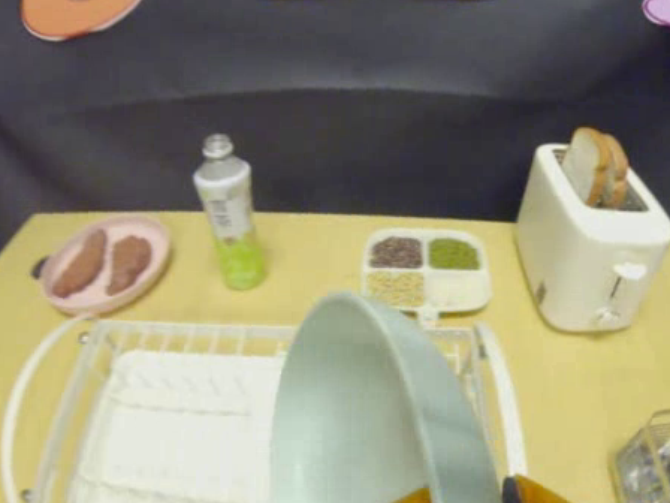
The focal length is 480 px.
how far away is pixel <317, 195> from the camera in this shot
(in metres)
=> Around 0.805 m
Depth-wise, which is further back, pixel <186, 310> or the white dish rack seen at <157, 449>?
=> Pixel <186, 310>
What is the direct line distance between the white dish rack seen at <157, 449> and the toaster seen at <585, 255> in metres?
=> Around 0.489 m
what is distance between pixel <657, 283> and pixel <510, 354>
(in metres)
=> Around 0.281 m
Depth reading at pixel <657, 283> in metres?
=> Around 0.570 m
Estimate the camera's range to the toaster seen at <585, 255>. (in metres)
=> Around 0.441 m
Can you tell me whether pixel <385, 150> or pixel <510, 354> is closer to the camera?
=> Pixel <510, 354>
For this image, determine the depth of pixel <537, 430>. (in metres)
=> Around 0.409 m
